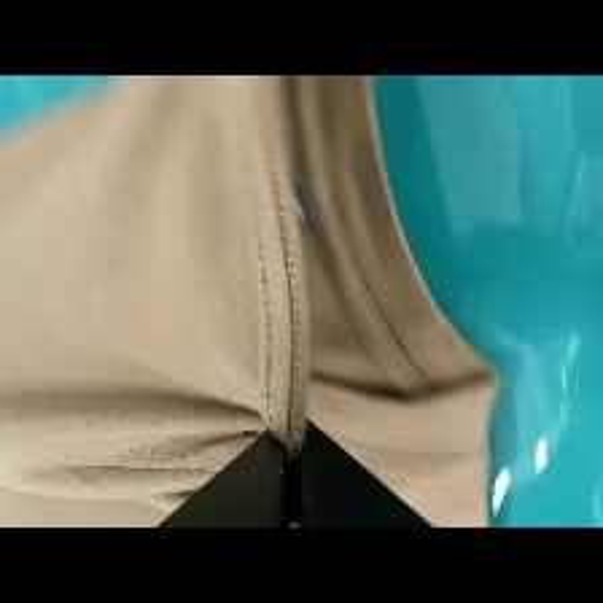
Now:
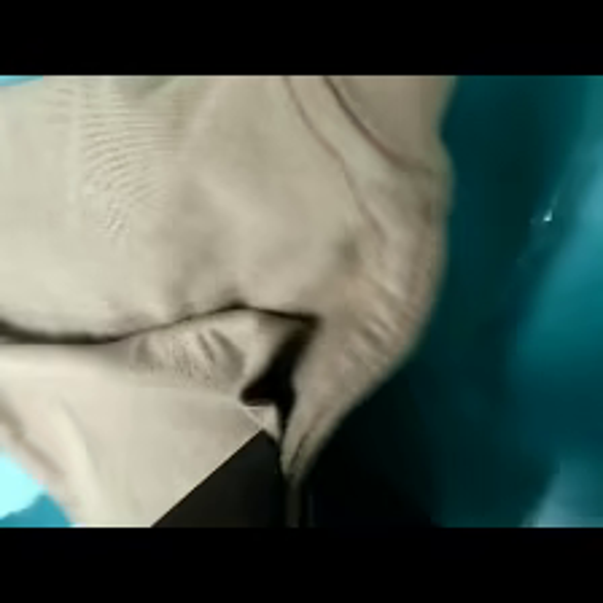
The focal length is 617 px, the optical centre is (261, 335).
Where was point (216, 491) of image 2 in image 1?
on the gripper
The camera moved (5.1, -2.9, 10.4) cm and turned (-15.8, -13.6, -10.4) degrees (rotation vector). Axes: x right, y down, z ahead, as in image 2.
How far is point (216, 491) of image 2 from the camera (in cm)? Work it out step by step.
In image 1: it moves with the camera, so can't triangulate
Depth by eye ≈ 11.9 cm
